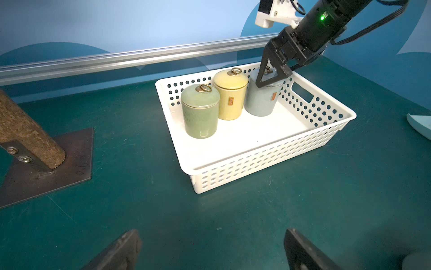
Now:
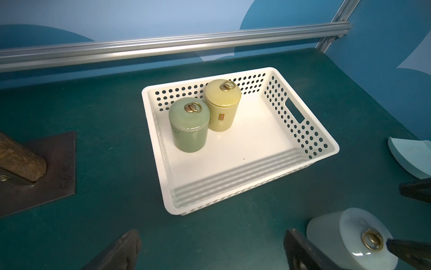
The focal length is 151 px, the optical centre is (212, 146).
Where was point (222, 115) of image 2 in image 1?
[231, 98]
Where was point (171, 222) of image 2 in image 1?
[187, 202]
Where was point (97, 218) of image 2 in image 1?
[111, 200]
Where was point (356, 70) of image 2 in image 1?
[356, 63]
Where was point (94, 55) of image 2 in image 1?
[110, 63]
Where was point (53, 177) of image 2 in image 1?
[71, 165]
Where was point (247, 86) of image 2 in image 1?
hidden
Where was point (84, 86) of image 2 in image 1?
[102, 93]
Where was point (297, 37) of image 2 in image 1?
hidden
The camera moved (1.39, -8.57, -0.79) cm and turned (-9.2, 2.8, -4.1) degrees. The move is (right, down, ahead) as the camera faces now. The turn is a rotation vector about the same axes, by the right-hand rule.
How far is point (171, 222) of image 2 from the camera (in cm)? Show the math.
Match in image 1: (187, 202)
Lens distortion: small, but non-square pixels can throw off triangulation
Estimated depth ≈ 27.2 cm
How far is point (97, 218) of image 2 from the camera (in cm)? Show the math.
Match in image 1: (111, 200)
Lens distortion: small, but non-square pixels can throw off triangulation
Estimated depth ≈ 26.3 cm
